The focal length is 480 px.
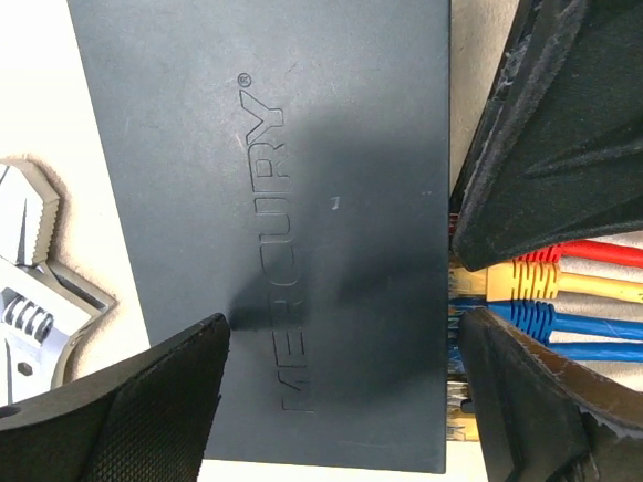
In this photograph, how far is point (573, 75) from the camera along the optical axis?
0.09 metres

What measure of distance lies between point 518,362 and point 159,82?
11.4cm

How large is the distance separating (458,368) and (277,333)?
0.06m

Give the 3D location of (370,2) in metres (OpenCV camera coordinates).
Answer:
(0.012, -0.057, 0.113)

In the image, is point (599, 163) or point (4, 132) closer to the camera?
point (599, 163)

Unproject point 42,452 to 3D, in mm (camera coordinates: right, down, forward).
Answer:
(-36, 28, 66)

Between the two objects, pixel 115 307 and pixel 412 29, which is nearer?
pixel 412 29

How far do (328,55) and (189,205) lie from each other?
58 mm

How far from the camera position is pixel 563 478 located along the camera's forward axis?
75 millimetres

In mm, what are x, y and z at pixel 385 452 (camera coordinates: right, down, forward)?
(22, 72, 159)

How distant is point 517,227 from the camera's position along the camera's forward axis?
0.12m

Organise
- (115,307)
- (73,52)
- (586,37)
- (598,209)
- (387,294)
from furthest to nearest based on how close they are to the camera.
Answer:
(115,307) > (73,52) > (387,294) > (598,209) > (586,37)

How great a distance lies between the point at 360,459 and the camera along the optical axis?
0.533 feet

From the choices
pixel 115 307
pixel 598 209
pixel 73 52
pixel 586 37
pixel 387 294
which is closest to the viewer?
pixel 586 37

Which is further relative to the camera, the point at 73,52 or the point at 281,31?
the point at 73,52

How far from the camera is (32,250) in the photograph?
0.596 feet

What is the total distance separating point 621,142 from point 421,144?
0.155 feet

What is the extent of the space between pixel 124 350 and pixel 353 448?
0.10 meters

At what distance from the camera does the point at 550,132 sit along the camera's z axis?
0.331 ft

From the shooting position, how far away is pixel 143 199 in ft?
0.48

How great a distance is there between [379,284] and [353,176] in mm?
33

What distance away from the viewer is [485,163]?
11.2 centimetres

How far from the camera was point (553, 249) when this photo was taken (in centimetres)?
13.9
